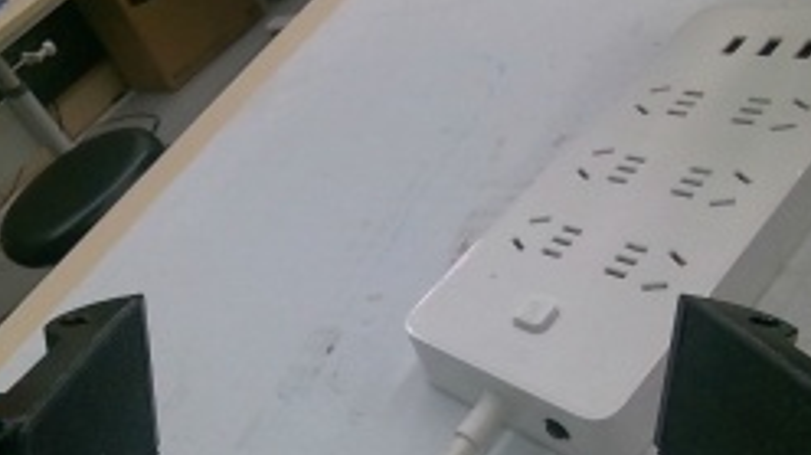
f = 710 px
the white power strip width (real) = 9 cm
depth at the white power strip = 24 cm
